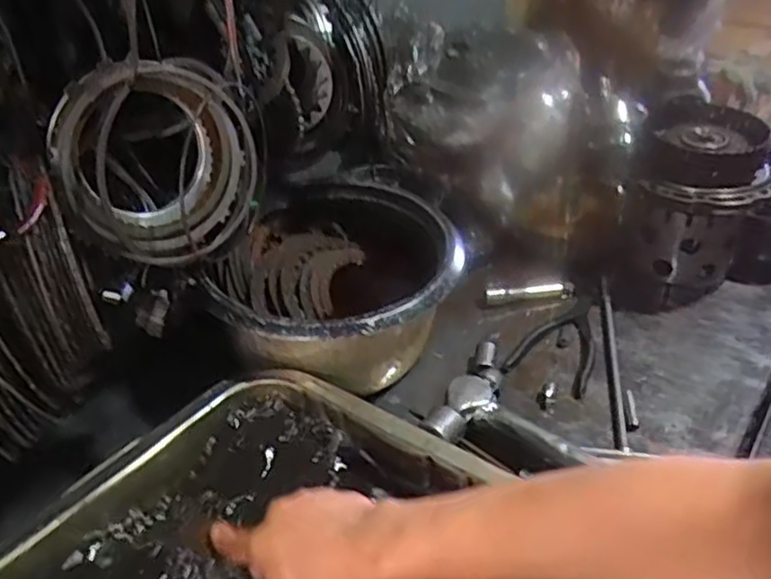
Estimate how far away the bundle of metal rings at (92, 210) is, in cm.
54.6
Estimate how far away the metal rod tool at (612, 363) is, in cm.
81.3
